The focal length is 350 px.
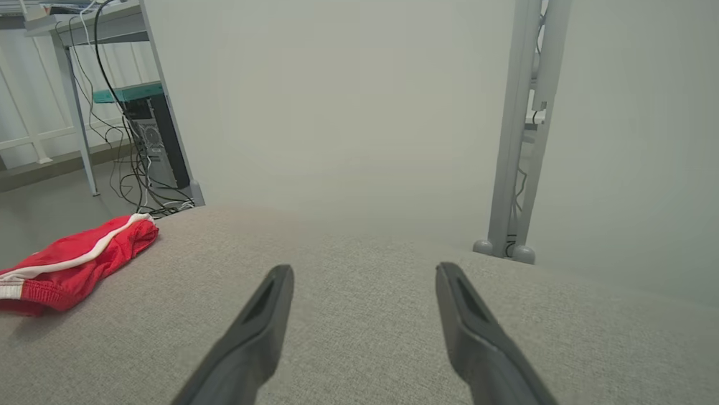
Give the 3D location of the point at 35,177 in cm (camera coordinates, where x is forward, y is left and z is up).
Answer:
(234.1, 217.6, 17.6)

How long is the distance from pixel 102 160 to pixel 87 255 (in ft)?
8.697

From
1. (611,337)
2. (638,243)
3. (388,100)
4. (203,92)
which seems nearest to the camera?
(611,337)

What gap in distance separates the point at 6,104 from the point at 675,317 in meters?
3.133

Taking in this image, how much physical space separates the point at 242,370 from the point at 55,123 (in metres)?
3.121

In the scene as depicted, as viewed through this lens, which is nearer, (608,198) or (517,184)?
(608,198)

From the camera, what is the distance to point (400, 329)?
296 mm

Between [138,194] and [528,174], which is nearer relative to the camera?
[528,174]

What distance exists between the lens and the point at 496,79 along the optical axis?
612mm

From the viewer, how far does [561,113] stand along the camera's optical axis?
0.585m

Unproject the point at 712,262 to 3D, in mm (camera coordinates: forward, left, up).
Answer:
(520, -548, -91)

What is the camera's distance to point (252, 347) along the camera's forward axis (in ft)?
0.242

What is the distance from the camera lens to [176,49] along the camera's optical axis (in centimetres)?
103.4

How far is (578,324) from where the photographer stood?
298 millimetres

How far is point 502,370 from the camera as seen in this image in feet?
0.220

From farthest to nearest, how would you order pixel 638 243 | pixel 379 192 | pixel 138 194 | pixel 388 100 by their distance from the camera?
pixel 138 194
pixel 379 192
pixel 388 100
pixel 638 243

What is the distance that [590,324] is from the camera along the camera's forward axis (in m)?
0.296

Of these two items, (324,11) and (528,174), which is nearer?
(528,174)

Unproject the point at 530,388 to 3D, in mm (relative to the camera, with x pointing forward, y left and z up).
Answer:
(62, -32, -35)

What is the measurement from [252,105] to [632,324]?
0.907 m

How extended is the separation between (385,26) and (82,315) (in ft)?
2.113

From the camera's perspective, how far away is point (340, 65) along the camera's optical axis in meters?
0.765

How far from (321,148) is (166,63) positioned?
1.927 feet
